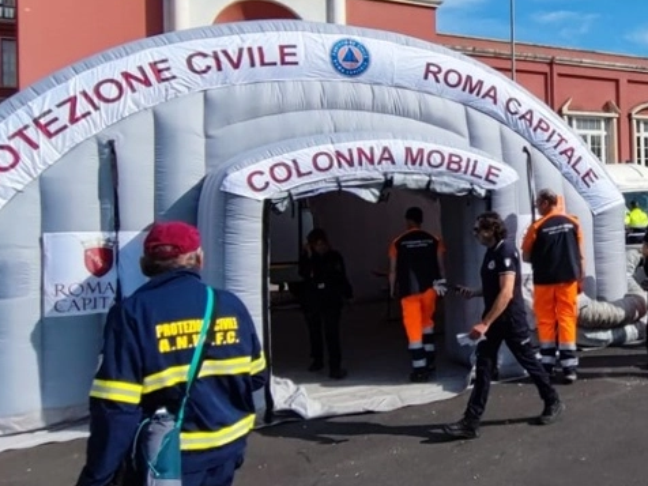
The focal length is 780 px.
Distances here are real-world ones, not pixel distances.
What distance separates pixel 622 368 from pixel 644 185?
15984 mm

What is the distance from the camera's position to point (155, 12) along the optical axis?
20.5m

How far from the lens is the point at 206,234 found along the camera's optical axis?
20.4 ft

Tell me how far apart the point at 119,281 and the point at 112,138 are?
114 cm

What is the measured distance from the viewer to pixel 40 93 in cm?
604

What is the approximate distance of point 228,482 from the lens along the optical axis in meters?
2.90

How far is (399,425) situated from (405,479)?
1.18 m

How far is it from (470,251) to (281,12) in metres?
16.6

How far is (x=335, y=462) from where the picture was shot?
17.5 ft

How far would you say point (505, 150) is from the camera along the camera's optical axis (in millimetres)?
7684

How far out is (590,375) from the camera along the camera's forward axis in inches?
297

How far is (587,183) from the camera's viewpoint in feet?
27.0

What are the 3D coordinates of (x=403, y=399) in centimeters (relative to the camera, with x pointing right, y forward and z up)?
(68, 680, -135)

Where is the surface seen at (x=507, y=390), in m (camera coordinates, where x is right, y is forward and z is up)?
(1.63, 7.09, -1.31)

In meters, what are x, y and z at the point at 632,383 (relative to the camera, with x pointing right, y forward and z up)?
(2.77, 7.22, -1.26)

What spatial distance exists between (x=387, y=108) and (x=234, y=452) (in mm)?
4830

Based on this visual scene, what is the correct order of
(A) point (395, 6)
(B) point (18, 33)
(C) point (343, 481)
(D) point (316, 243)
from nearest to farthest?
1. (C) point (343, 481)
2. (D) point (316, 243)
3. (B) point (18, 33)
4. (A) point (395, 6)

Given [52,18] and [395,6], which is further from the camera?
[395,6]

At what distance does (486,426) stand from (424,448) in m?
0.70

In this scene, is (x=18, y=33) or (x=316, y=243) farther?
(x=18, y=33)

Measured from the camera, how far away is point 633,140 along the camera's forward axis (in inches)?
1429

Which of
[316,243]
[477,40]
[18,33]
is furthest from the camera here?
[477,40]

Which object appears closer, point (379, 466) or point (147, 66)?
point (379, 466)
